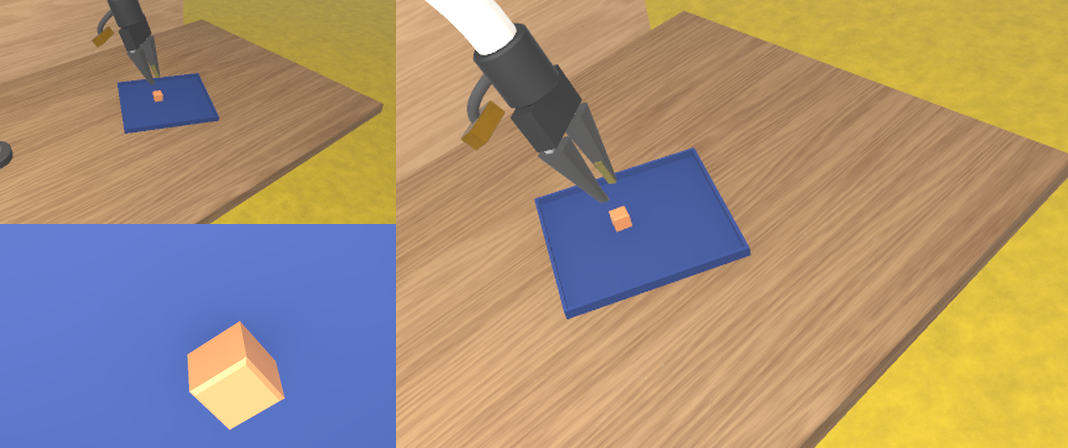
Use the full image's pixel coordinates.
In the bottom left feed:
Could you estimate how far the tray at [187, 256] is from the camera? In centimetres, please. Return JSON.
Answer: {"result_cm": 17.7}
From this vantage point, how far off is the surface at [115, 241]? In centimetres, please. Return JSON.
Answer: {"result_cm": 17.3}
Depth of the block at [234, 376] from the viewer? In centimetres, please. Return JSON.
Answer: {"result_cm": 17.7}
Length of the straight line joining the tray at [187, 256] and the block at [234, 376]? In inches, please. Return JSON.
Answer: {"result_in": 1.5}
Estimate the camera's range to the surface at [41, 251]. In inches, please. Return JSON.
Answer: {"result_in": 6.8}
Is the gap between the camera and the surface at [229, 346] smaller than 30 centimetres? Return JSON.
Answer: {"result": true}
